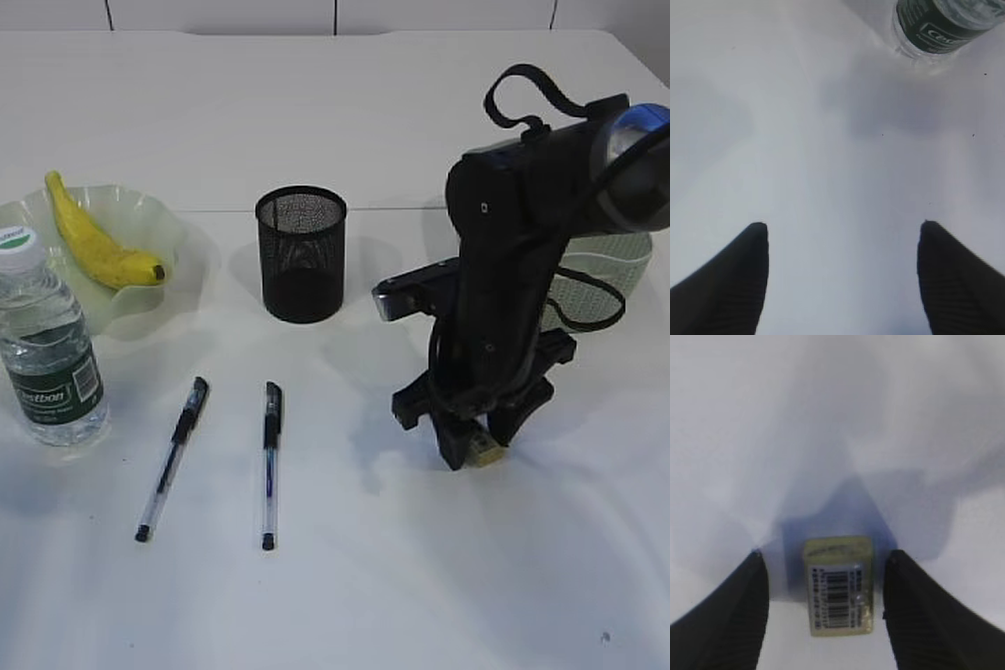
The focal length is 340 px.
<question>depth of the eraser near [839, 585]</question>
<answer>Estimated at 11.2 centimeters.</answer>
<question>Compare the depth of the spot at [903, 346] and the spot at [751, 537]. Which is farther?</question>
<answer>The spot at [751, 537], I'd say.</answer>
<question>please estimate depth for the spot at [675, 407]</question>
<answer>9.8 centimeters.</answer>
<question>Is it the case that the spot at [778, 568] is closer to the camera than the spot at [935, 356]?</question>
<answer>no</answer>
